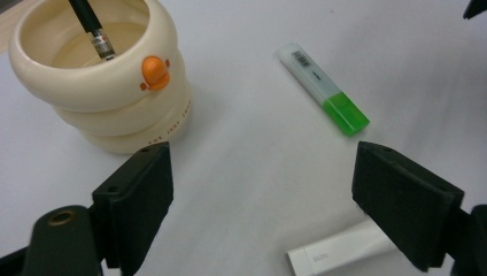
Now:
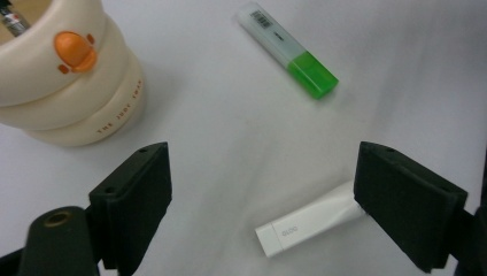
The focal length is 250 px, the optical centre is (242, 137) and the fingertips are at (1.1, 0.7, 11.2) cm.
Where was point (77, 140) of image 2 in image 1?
[128, 148]
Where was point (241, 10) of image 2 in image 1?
[283, 49]
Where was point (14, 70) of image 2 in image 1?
[106, 84]
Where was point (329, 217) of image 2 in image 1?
[358, 248]
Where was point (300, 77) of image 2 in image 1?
[334, 114]
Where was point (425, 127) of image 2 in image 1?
[449, 172]
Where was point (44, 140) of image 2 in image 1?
[98, 145]
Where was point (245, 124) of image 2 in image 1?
[279, 151]
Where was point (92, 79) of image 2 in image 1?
[157, 97]
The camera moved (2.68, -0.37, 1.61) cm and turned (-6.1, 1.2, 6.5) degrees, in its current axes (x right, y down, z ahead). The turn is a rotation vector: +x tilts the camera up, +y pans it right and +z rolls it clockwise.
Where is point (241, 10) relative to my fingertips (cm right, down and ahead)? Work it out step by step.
Match in image 1: (283, 49)
Lens distortion: small
Without the rotation = (283, 49) rotated by (6.1, -1.2, -6.5) degrees = (267, 14)
Shift in x = 267 − 241 = 26 px
Pixels from centre = 267 − 242 = 25 px
Depth = (focal length × move right − pixels from centre × move ahead) ÷ shift = (250 × 2.68 − 25 × 1.61) ÷ 26 = (670 − 40.25) ÷ 26 = 629.75 ÷ 26 = 24.2 cm
Right of the camera = (x − centre x) × depth ÷ focal length = (241 − 242) × 24.2 ÷ 250 = -0.1 cm
Down from the camera = (y − centre y) × depth ÷ focal length = (10 − 137) × 24.2 ÷ 250 = -12.3 cm
Offset = (right, down, depth) − fingertips = (-0.1, -12.3, 24.2) − (1.1, 0.7, 11.2) = (-1.2, -13.0, 13.0) cm
Between the fingers? no
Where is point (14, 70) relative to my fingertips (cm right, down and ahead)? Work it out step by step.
Match in image 1: (106, 84)
Lens distortion: small
Without the rotation = (106, 84) rotated by (6.1, -1.2, -6.5) degrees = (89, 72)
Shift in x = 89 − 14 = 75 px
Pixels from centre = 89 − 242 = -153 px
Depth = (focal length × move right − pixels from centre × move ahead) ÷ shift = (250 × 2.68 − (-153) × 1.61) ÷ 75 = (670 − (-246.33)) ÷ 75 = 916.33 ÷ 75 = 12.2 cm
Right of the camera ≈ -11.3 cm
Down from the camera ≈ -3.3 cm
Offset = (right, down, depth) − fingertips = (-11.3, -3.3, 12.2) − (1.1, 0.7, 11.2) = (-12.4, -4.0, 1.0) cm
Between the fingers? no
